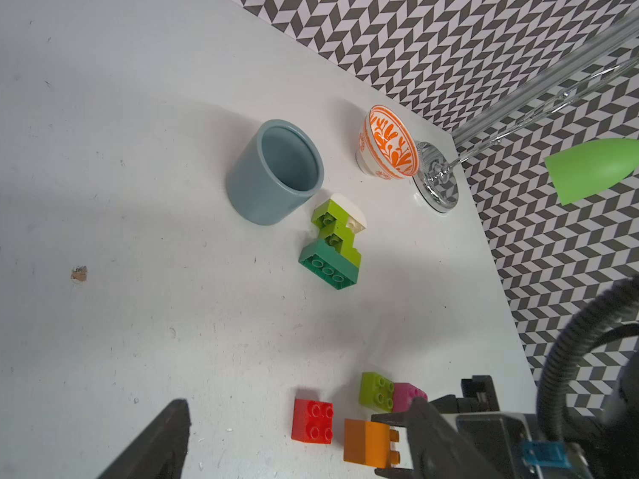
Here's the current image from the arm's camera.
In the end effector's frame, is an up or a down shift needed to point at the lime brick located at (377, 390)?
down
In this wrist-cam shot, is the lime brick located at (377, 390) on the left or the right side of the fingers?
right
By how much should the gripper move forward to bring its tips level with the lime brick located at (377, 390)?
0.149 m
